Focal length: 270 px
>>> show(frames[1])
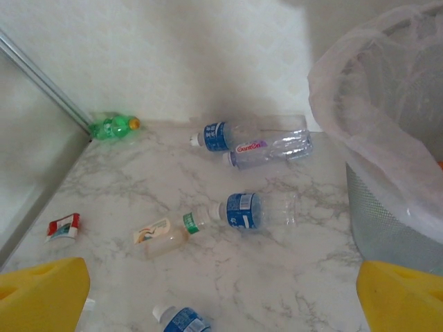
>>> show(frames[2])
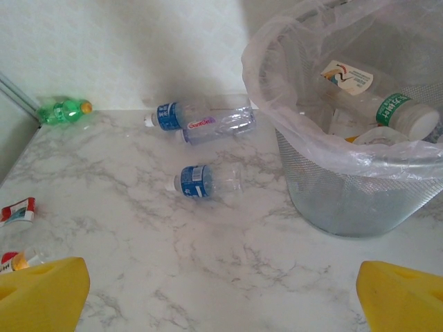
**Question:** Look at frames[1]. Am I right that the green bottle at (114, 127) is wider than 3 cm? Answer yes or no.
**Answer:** Yes

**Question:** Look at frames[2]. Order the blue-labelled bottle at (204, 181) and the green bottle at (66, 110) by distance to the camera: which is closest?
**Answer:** blue-labelled bottle

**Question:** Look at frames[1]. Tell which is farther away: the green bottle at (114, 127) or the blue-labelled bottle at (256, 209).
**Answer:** green bottle

